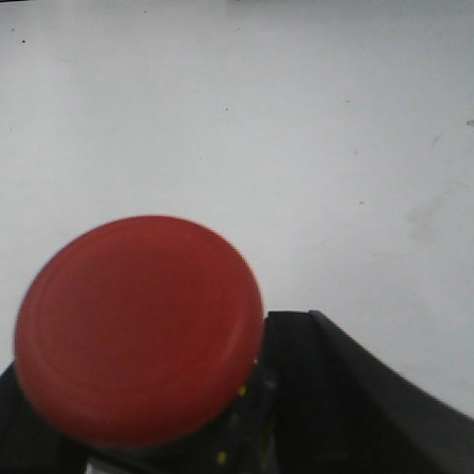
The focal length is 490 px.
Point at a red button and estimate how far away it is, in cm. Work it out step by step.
Position in the image: (137, 343)
Edges: (16, 331), (262, 331)
Apparent size = 262 - 16 = 246 px
Real size: about 3.9 cm
Depth = focal length * real size / apparent size = 490 * 3.9 / 246 = 7.8 cm
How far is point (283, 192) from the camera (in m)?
0.186
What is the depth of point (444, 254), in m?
0.162
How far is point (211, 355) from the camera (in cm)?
7.2
